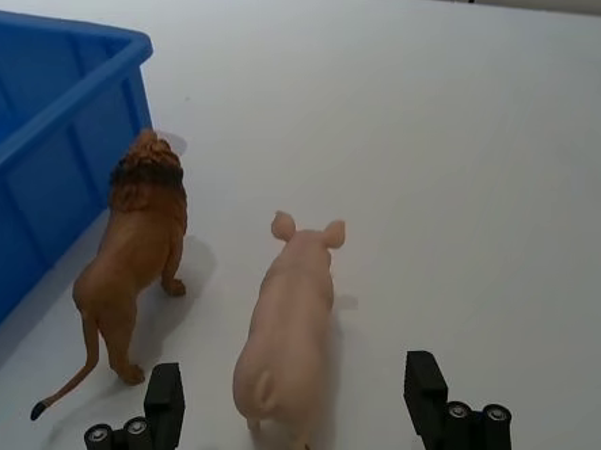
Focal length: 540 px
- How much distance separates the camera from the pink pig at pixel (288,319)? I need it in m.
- Around 0.188 m
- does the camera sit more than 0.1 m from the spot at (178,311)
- Yes
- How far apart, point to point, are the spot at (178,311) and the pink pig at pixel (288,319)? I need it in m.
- Around 0.081 m
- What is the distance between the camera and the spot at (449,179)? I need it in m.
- Around 0.313 m
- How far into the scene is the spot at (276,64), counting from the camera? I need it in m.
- Around 0.419 m
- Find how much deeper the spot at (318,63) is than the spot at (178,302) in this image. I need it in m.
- Around 0.167 m
